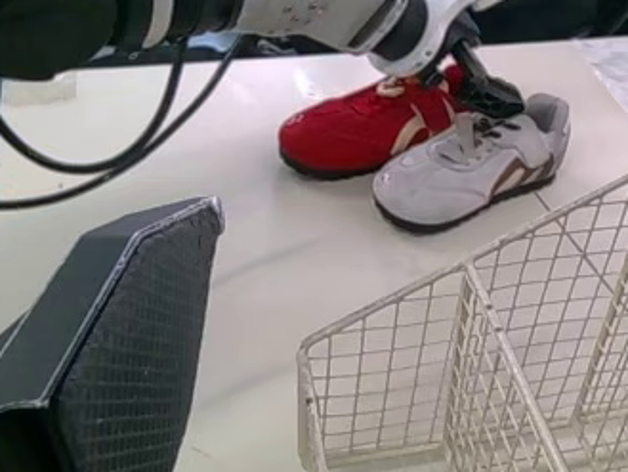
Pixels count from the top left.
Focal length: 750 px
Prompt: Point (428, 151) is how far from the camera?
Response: 0.54 metres

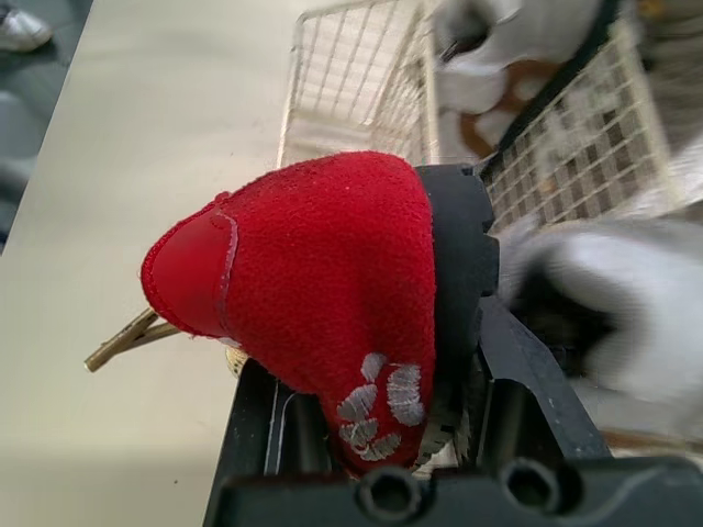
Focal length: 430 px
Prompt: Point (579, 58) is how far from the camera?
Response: 0.20 metres

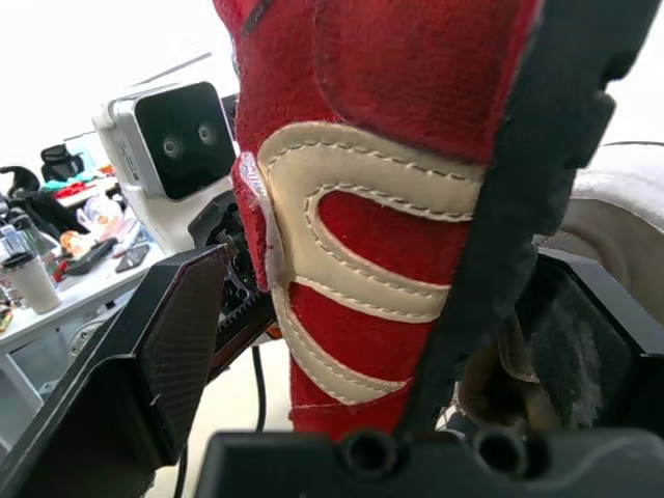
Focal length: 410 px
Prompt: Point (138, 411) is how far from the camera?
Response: 0.06 metres

